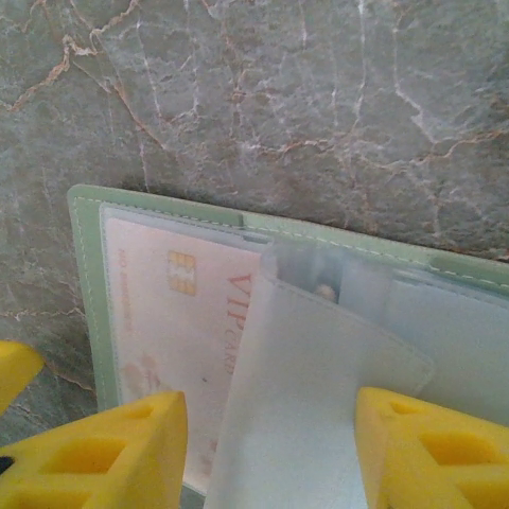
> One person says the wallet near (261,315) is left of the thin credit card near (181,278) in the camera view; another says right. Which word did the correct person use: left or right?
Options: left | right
right
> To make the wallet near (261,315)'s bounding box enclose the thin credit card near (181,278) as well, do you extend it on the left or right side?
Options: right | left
left
